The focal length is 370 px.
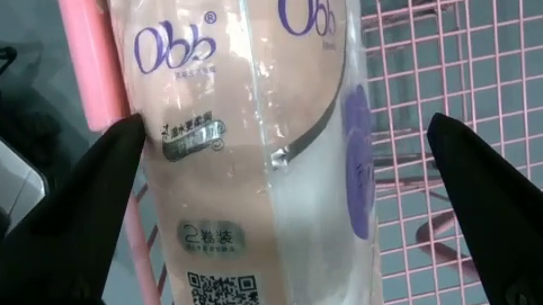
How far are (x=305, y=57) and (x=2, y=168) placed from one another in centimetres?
63.6

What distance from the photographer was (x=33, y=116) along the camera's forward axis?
77.9 centimetres

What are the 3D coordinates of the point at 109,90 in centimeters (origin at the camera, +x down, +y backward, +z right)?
(-2.6, -15.1, -6.8)

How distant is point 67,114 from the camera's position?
789 mm

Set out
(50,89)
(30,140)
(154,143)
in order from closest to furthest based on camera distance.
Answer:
1. (154,143)
2. (30,140)
3. (50,89)

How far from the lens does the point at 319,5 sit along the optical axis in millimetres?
142

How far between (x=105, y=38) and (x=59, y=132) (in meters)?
0.760

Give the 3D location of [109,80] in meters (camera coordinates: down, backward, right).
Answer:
(-0.030, -0.150, -0.068)

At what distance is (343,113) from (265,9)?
5.5cm

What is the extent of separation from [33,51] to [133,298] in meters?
0.596

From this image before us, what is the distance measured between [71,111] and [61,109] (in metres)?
0.022

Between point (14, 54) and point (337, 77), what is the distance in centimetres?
71.0

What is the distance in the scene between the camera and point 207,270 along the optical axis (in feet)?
0.413

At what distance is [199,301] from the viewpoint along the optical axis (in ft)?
0.426

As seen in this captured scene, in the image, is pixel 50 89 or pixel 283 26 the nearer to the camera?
pixel 283 26

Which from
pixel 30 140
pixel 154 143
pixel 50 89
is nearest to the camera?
pixel 154 143

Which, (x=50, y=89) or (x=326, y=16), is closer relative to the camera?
(x=326, y=16)

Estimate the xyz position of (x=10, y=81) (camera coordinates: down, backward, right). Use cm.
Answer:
(-15.3, -76.2, -56.5)

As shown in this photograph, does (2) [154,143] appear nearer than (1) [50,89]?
Yes

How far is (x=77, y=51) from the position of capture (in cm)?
14.5

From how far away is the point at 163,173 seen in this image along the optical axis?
4.86 inches

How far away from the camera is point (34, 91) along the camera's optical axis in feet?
2.533

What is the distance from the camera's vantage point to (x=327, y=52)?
0.480ft
